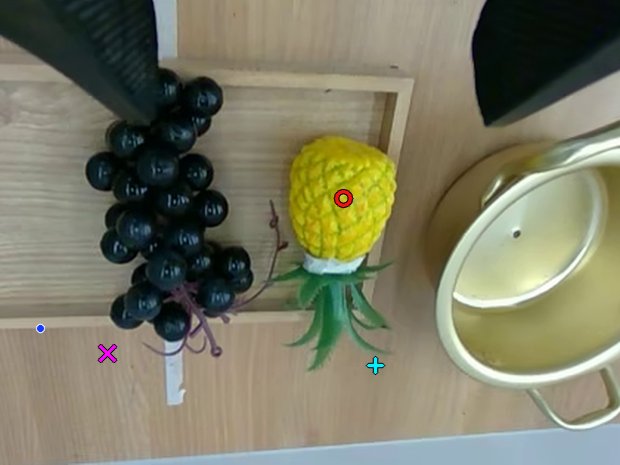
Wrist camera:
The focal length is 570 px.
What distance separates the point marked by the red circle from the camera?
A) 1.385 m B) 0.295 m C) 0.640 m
B
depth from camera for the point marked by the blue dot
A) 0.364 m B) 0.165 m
A
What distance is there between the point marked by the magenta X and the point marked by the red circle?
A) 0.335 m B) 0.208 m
B
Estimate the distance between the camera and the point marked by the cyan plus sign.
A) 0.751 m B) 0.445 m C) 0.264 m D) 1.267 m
B
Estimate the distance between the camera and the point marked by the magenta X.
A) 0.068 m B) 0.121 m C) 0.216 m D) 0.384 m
D
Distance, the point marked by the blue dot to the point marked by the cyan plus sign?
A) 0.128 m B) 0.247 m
B
